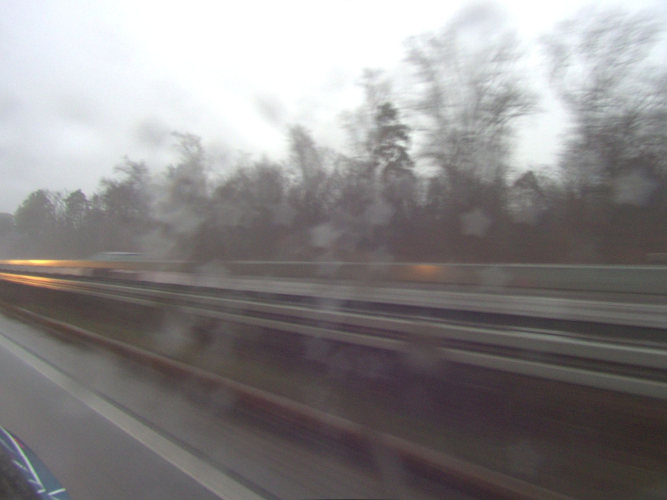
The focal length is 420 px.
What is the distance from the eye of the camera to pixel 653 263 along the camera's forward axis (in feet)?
9.25

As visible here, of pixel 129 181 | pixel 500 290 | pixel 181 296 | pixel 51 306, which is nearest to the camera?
pixel 500 290

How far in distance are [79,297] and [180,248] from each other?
177ft

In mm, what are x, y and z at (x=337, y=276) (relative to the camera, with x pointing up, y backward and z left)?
(-300, -4763, -51)

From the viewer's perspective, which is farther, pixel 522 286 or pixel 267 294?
pixel 267 294

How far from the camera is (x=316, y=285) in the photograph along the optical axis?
4992 millimetres

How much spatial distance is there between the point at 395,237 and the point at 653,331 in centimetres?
229

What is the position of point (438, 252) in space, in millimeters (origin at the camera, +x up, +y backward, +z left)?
(-22, -3805, -975)

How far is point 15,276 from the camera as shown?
57.2 feet

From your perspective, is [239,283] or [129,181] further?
[129,181]

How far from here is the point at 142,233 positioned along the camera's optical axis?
68.2 m

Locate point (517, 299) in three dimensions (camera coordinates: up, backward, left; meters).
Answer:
(-0.41, -3.40, -1.54)

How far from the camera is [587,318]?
3.31 m

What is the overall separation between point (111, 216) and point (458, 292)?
247 ft

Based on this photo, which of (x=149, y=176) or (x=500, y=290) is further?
(x=149, y=176)

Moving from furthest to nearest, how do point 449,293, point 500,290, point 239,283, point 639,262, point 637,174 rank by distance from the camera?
point 637,174 > point 239,283 > point 449,293 > point 500,290 > point 639,262

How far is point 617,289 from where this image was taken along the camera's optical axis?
289 cm

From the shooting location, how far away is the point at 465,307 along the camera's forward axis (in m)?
3.99

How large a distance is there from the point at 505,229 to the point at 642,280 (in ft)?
93.4

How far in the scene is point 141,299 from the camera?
8.13 metres

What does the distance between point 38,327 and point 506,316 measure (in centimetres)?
1005

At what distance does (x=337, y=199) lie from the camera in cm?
465

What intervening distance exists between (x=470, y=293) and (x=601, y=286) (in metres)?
1.04
